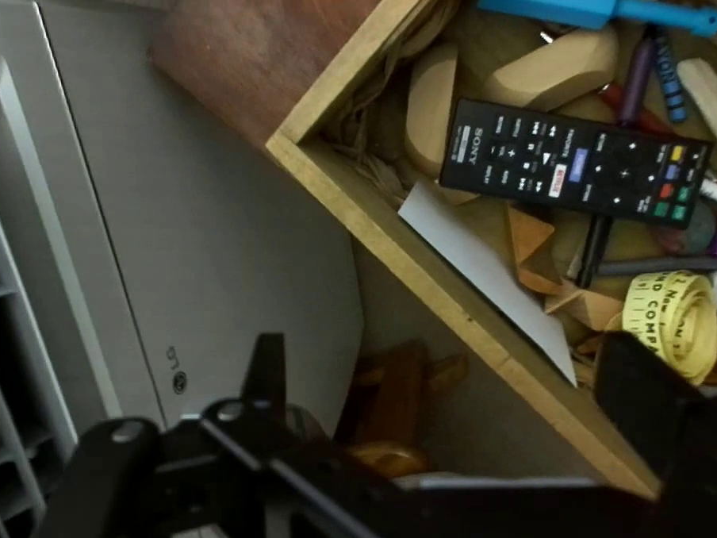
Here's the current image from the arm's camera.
Query: Find the distance between the white card at (489, 281) and the black remote at (577, 162).
a. 3.7 cm
b. 7.4 cm
Result: b
Query: Depth estimate for the black remote at (577, 162), please.
a. 29.4 cm
b. 48.7 cm
c. 80.6 cm
d. 17.7 cm
Result: a
Query: What's the distance to the white card at (489, 281) from the camera position?
a. 17.9 cm
b. 98.1 cm
c. 55.6 cm
d. 31.6 cm
Result: d
Query: Please report the distance between the lens and the surface at (228, 14).
a. 35.5 cm
b. 57.7 cm
Result: a
Query: Can you estimate how far the surface at (264, 175) is from the surface at (465, 18)?
a. 16.5 cm
b. 30.5 cm
Result: b
Query: I'd like to know how much farther the tape roll at (672, 324) is than the surface at (124, 455) from where the camera is.
a. 14.3 cm
b. 6.0 cm
c. 9.3 cm
d. 22.2 cm
Result: d
Query: How far back from the lens is the surface at (264, 175)?
a. 31.3 cm
b. 58.1 cm
Result: b
